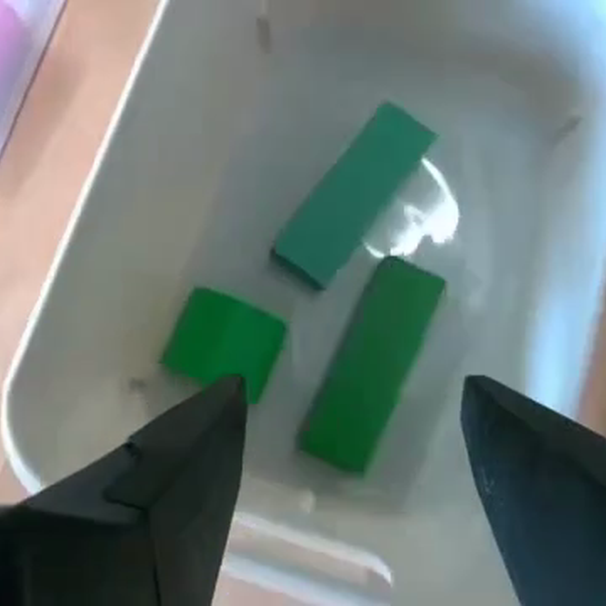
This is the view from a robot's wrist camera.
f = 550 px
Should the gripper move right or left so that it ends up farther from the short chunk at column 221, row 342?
right

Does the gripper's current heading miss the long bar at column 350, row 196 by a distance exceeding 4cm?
No.

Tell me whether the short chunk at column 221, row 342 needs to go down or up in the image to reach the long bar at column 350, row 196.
up

